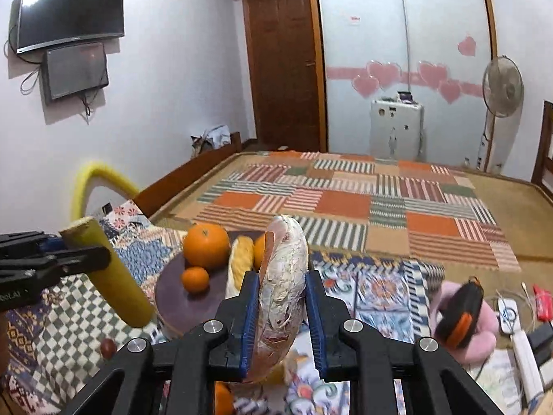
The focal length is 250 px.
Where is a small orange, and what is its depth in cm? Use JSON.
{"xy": [195, 279], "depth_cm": 27.2}
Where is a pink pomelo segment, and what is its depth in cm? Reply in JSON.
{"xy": [282, 302], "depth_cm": 10.1}
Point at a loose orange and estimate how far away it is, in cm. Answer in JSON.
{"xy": [222, 401], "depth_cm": 14.8}
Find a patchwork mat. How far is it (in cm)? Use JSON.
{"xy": [367, 197], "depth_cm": 85.5}
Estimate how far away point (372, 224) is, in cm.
71.3
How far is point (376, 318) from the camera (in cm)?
23.8
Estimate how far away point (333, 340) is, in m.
0.072
